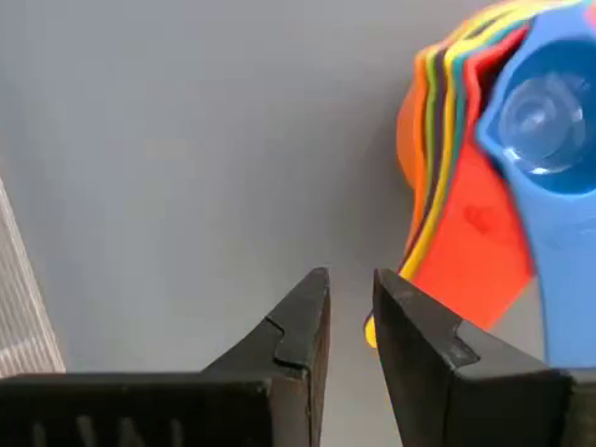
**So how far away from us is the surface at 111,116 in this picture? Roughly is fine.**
19 centimetres.

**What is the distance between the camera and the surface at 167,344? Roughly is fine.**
20 centimetres.

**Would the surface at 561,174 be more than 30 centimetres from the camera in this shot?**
Nope.

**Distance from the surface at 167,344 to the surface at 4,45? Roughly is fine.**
15 centimetres.

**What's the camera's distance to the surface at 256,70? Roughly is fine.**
19 centimetres.

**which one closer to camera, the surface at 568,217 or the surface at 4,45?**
The surface at 568,217.

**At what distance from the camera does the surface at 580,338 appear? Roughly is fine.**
13 centimetres.

